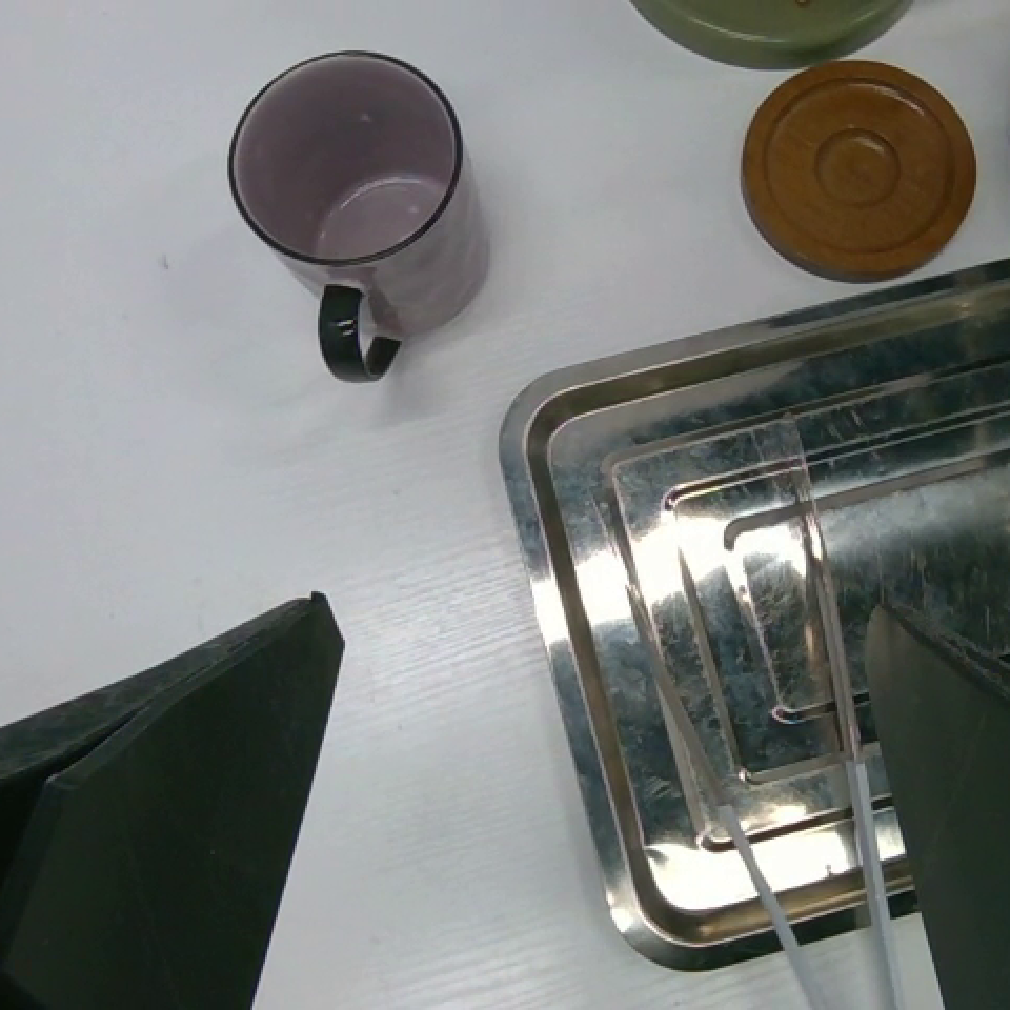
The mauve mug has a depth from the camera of 401 mm.
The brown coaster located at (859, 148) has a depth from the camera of 428 mm.
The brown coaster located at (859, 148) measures 108 mm across.
